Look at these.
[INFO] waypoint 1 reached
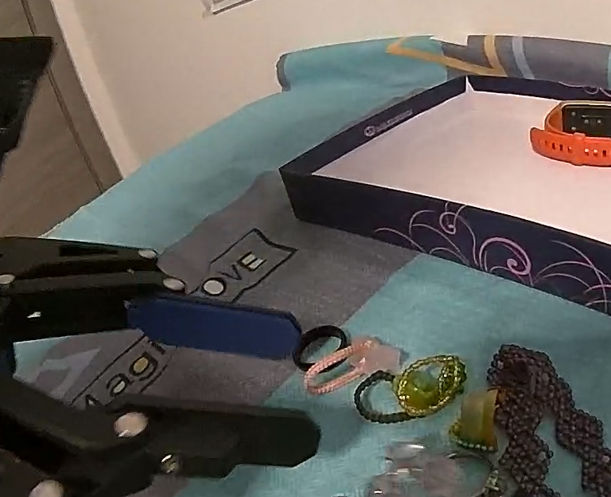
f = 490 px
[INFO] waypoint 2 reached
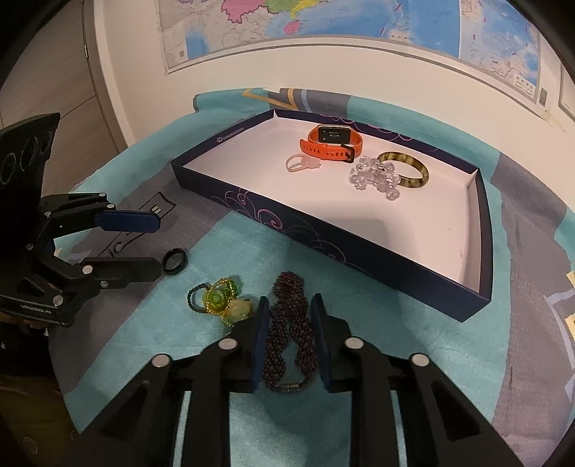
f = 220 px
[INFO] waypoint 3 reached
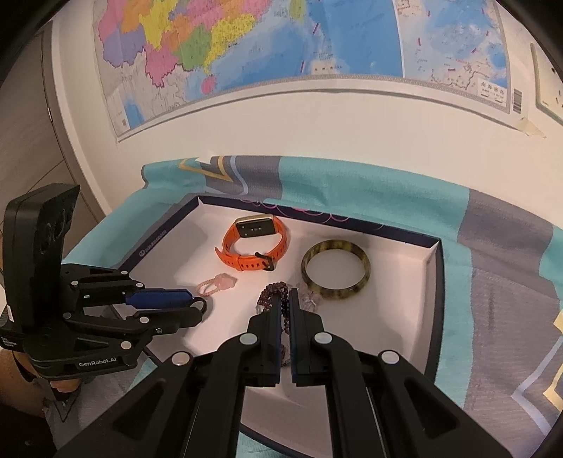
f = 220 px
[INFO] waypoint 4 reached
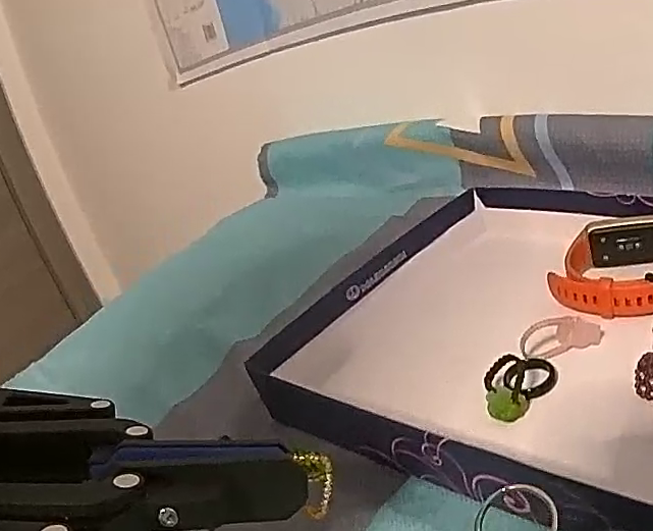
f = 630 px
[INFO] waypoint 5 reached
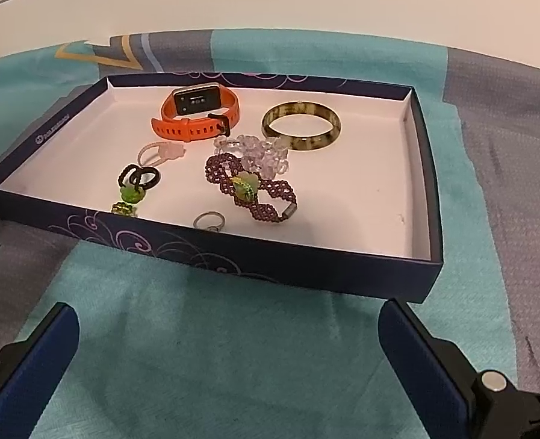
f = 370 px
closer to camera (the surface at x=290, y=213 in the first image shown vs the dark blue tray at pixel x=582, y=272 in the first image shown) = the dark blue tray at pixel x=582, y=272 in the first image shown
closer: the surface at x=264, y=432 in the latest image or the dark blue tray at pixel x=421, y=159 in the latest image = the surface at x=264, y=432 in the latest image
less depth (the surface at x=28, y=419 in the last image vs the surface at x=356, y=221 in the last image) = the surface at x=28, y=419 in the last image
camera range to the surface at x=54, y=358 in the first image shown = 27 cm
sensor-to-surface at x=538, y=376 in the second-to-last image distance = 24 cm
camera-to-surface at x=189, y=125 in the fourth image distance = 84 cm
